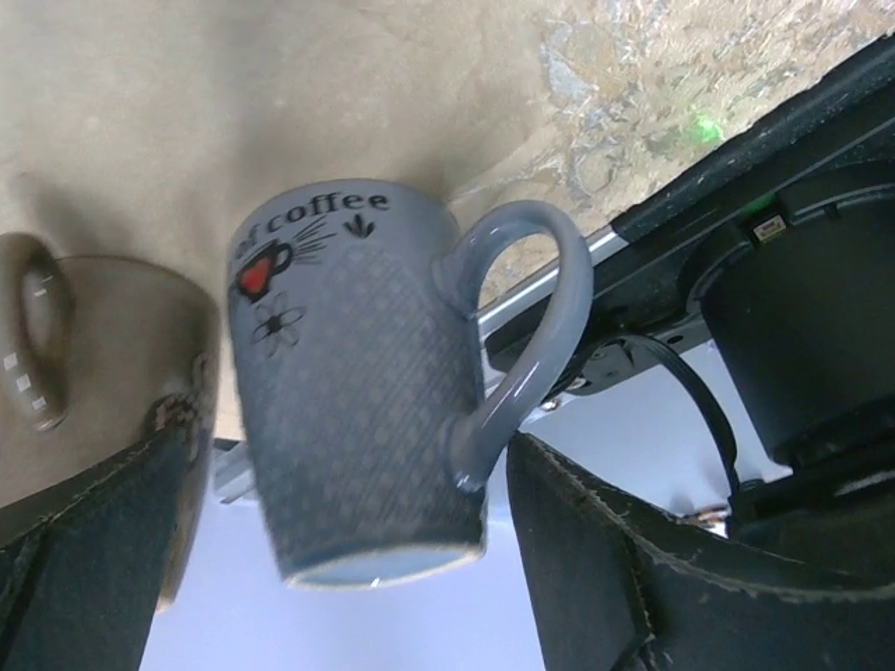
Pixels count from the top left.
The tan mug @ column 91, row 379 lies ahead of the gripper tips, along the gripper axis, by 1 centimeter.
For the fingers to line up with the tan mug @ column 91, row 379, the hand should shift 6 centimeters to the left.
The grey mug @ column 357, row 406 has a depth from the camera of 12 centimeters.
